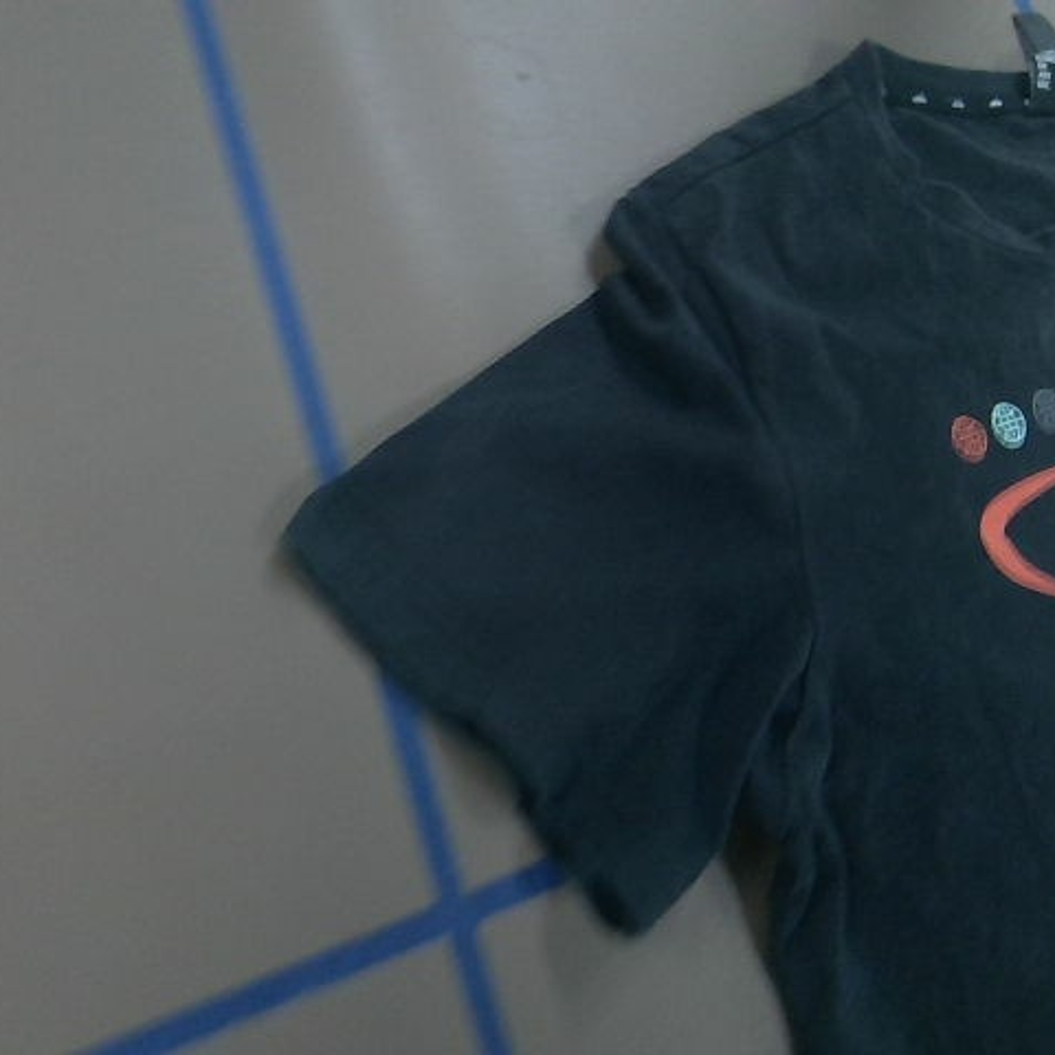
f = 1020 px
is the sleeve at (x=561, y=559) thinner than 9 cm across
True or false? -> False.
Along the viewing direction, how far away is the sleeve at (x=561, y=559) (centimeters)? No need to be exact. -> Somewhere near 36 cm.
